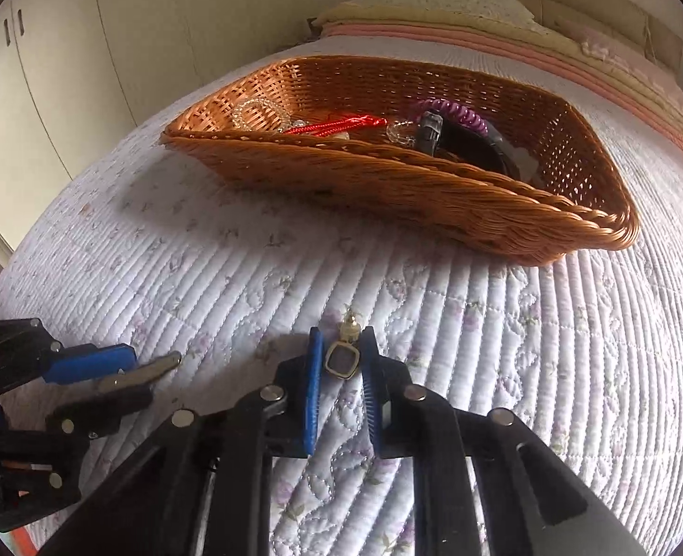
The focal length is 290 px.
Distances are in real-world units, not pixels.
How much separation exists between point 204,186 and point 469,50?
0.907 meters

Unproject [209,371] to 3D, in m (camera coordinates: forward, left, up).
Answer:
(0.122, 0.062, -0.044)

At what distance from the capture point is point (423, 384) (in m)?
0.113

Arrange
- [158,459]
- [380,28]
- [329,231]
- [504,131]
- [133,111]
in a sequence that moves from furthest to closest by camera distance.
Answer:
1. [133,111]
2. [380,28]
3. [504,131]
4. [329,231]
5. [158,459]

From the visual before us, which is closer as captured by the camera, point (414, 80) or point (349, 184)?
point (349, 184)

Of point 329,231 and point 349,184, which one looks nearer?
point 349,184

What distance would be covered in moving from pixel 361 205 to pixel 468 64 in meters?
0.587

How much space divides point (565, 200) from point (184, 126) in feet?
0.748

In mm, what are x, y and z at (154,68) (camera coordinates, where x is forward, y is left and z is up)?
(785, 797, 875)

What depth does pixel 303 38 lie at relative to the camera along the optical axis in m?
1.410

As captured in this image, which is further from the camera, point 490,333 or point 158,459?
point 490,333

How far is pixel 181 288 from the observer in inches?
5.98

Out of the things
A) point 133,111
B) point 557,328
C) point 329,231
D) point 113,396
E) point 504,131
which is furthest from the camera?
point 133,111

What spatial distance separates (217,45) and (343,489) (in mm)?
1650

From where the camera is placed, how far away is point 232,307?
14.2cm

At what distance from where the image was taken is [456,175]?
0.097m

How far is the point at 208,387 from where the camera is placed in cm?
11.8

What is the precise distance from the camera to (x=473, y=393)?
108 millimetres

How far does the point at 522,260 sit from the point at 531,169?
0.257 ft

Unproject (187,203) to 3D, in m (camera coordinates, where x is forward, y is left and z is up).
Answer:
(0.201, 0.122, 0.058)

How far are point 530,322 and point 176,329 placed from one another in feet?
0.607

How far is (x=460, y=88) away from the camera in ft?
0.647

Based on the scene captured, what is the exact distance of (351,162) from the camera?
0.352 feet
